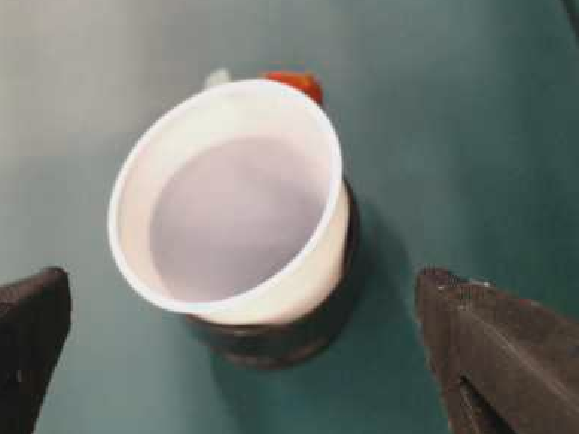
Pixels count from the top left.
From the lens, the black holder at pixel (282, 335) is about 32.3 centimetres away.
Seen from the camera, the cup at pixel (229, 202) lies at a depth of 33.9 centimetres.
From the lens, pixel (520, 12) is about 41.1 centimetres away.
